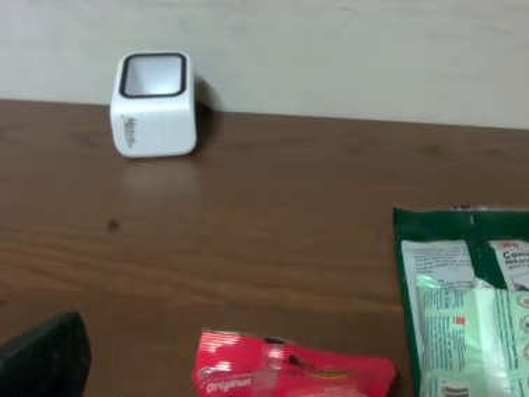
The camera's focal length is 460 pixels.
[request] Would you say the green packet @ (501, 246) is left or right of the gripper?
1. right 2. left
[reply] 1
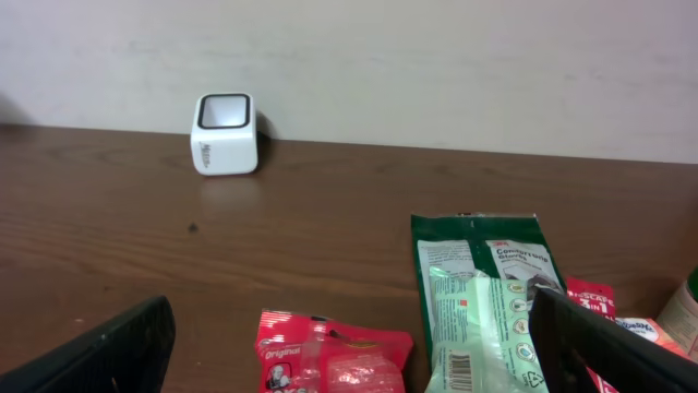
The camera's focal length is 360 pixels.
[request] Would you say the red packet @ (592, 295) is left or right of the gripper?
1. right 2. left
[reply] 1
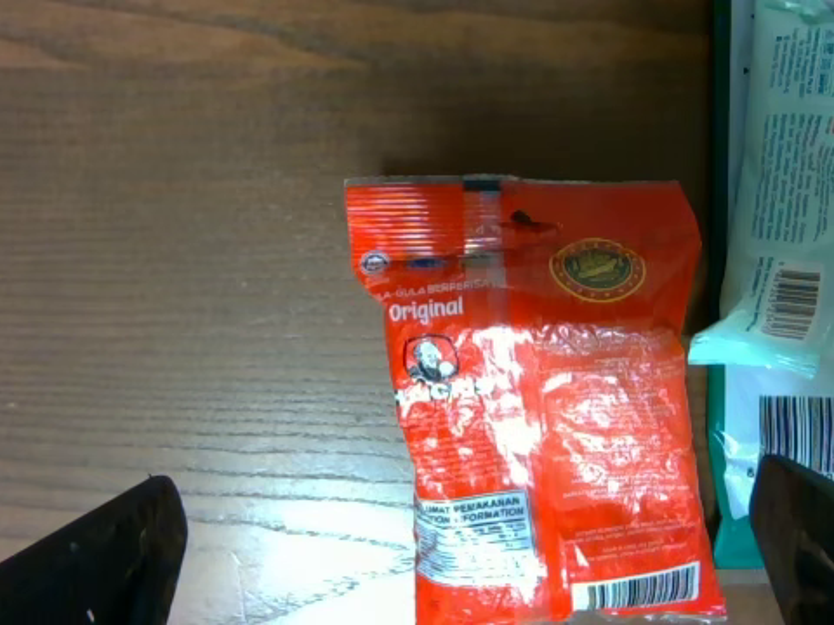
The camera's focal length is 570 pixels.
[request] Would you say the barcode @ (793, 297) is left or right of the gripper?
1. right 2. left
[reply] 1
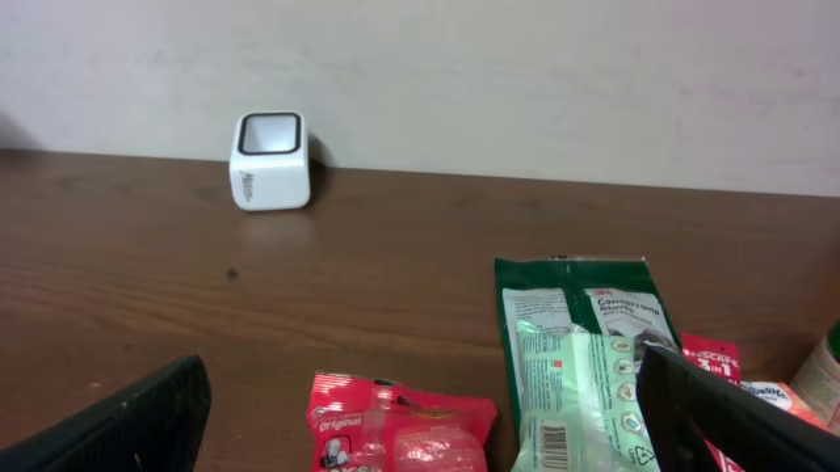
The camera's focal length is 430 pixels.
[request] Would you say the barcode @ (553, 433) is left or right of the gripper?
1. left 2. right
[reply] 2
